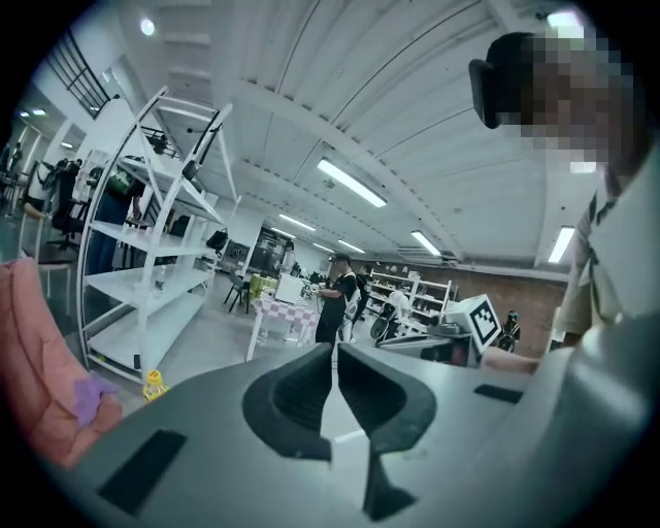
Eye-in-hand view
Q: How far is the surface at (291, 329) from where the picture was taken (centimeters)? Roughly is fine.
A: I'd say 237 centimeters.
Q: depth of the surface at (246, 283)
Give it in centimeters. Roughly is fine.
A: 259 centimeters from the camera.
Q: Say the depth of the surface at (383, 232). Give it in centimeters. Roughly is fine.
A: Estimated at 419 centimeters.
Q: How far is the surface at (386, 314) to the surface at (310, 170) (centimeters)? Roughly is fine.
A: I get 301 centimeters.
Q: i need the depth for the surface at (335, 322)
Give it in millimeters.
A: Around 1704 millimeters.
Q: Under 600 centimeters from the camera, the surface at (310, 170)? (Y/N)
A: Y.
